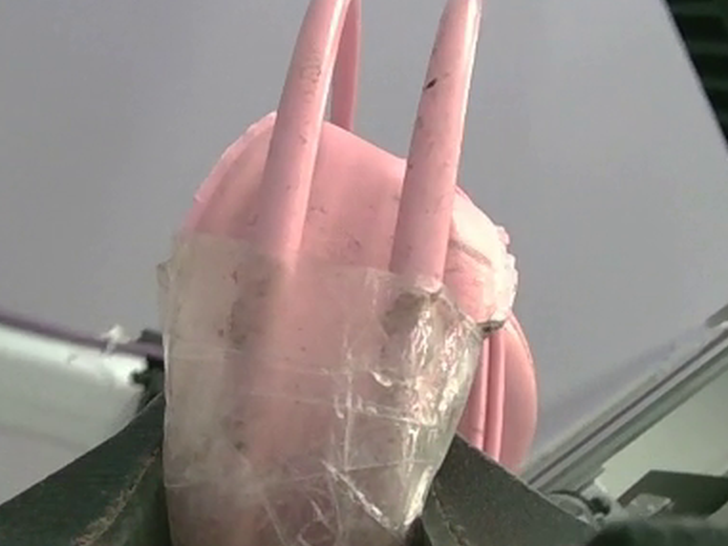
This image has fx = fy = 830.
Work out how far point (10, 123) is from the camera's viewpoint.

Depth: 71.7 cm.

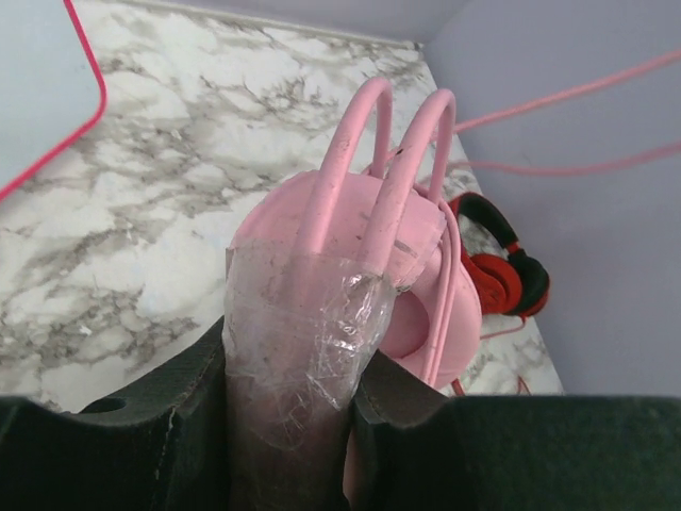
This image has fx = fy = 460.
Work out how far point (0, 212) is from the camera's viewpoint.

Depth: 32.0 cm.

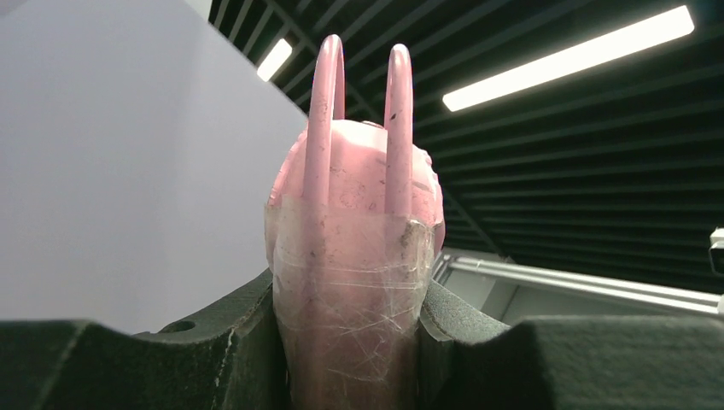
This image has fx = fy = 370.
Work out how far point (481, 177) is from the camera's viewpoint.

Depth: 259.0 cm.

